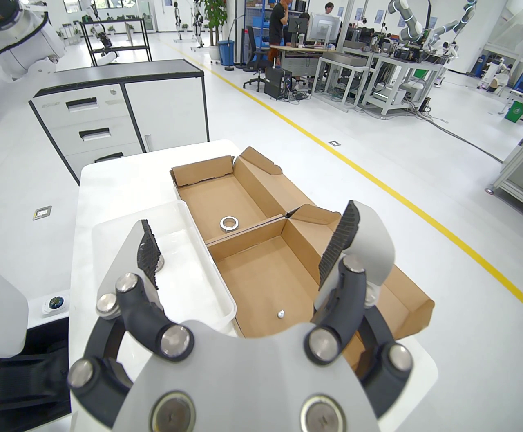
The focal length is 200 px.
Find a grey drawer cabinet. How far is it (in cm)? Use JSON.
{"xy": [123, 107], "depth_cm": 92.4}
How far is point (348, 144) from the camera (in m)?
2.400
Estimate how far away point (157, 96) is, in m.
0.944
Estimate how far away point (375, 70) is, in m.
3.066
